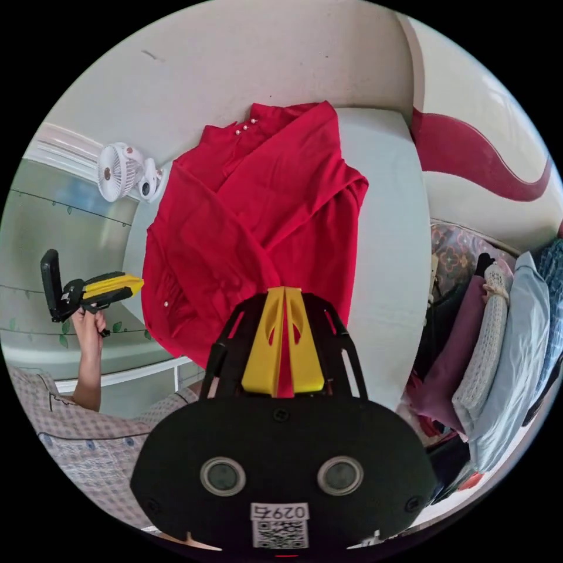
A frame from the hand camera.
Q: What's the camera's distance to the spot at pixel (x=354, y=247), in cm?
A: 20.2
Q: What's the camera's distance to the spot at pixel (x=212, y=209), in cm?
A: 28.9
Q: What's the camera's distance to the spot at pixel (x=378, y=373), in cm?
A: 18.6
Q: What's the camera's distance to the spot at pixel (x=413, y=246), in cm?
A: 18.4
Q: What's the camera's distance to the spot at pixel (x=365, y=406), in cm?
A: 4.4
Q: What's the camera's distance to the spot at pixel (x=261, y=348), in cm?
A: 7.5
